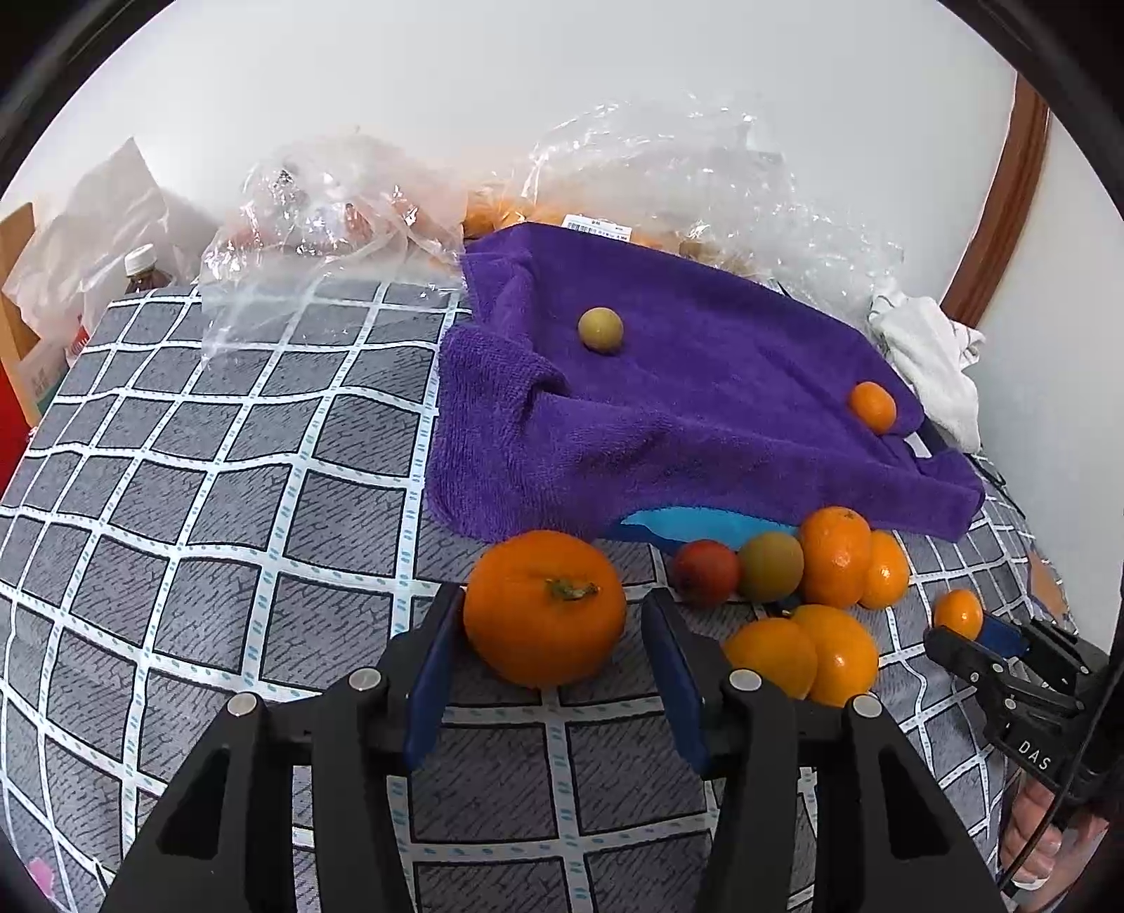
If you measured both the large orange @ (544, 600) and the small yellow-brown round fruit @ (598, 328), which would turn out narrower?
Answer: The small yellow-brown round fruit.
If the robot picked up the large orange @ (544, 600) and carried it to the purple towel @ (720, 404), would that object end up farther from the camera or closer to it than where it started?
Answer: Farther.
is the large orange @ (544, 600) down or up from the small yellow-brown round fruit @ (598, 328) in the frame
Answer: Down.
The large orange @ (544, 600) is the target. Which way does the purple towel @ (720, 404) have to move in the image to reach it, right or left?
Answer: Left.
Considering only the image's vertical axis, to reach the large orange @ (544, 600), which way does the purple towel @ (720, 404) need to move?
Answer: Down.
The large orange @ (544, 600) is where the small yellow-brown round fruit @ (598, 328) needs to go. Does it have to move closer to the camera or farther from the camera?
Answer: Closer.
